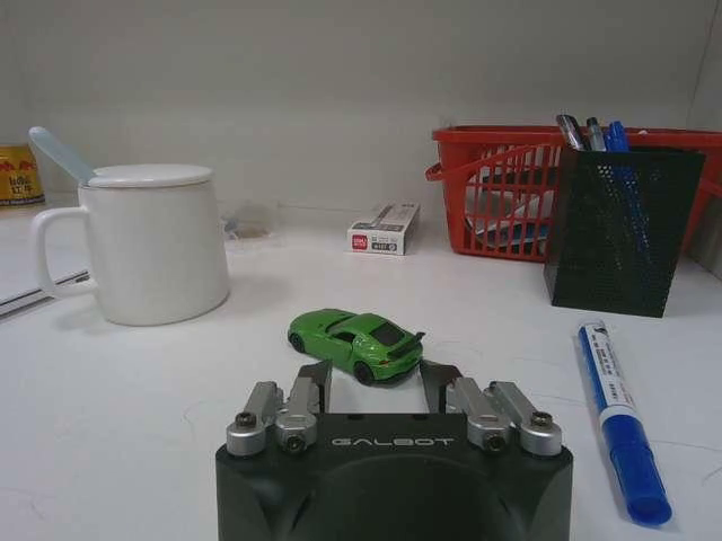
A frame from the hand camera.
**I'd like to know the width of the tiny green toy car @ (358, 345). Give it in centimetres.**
About 4cm.

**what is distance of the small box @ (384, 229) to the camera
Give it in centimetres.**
About 44cm.

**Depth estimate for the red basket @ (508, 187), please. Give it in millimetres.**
About 384mm.

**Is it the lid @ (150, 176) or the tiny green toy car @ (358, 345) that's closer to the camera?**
The tiny green toy car.

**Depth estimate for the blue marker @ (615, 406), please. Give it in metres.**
About 0.19m.

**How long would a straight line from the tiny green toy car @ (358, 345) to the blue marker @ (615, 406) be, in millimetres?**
About 118mm.

